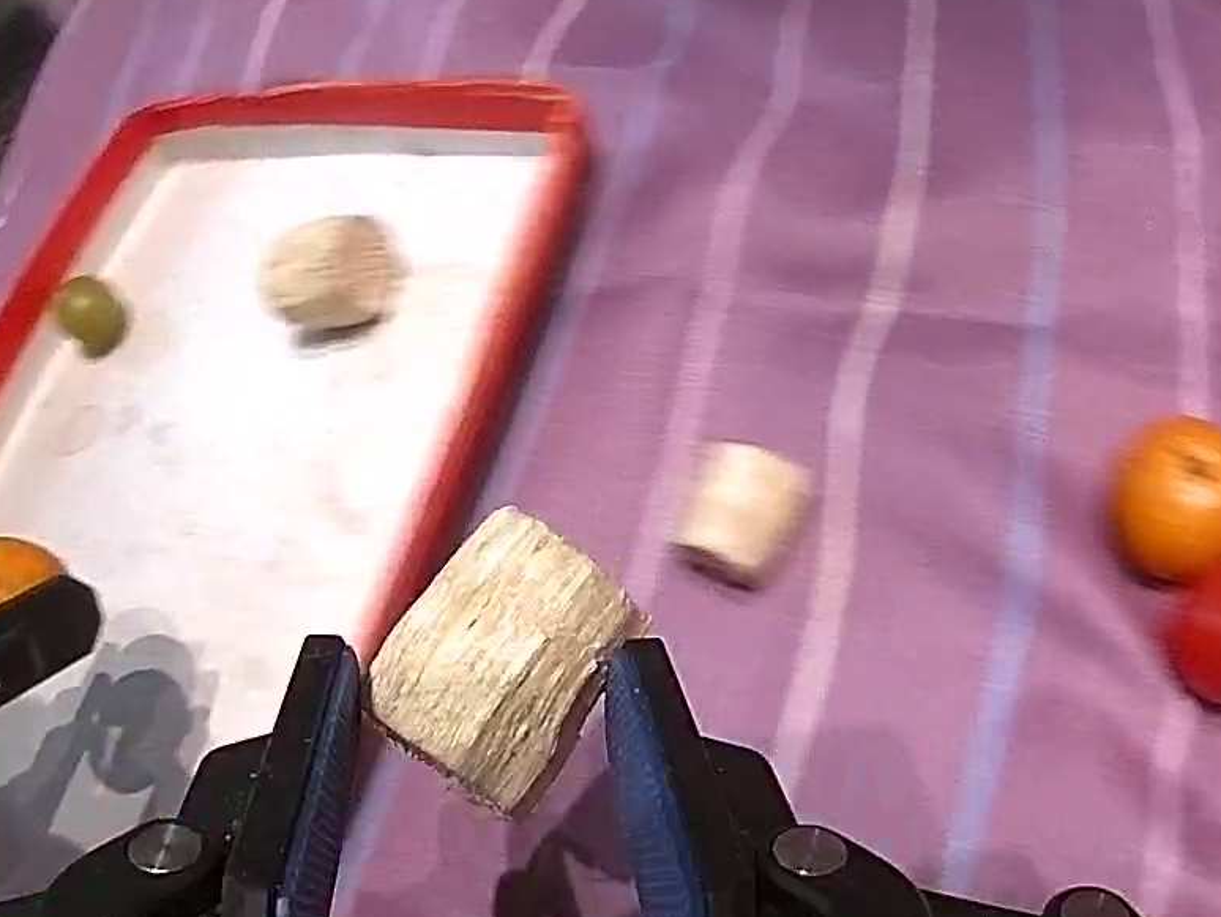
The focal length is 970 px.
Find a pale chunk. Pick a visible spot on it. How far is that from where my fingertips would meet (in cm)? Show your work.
Where the fingertips would meet: pixel (481, 678), depth ≈ 12.9 cm
Pale chunk: pixel (500, 682), depth ≈ 11.7 cm
Forward = object depth − fingertip depth = 11.7 − 12.9 = -1.2 cm
Right of the fingertips ≈ 0.2 cm
Down from the fingertips ≈ -0.3 cm
Distance = √(forward² + right² + down²) = √((-1.2)² + 0.2² + (-0.3)²) = 1.3 cm
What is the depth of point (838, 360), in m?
0.23
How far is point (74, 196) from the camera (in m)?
0.35
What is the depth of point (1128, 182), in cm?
21.8
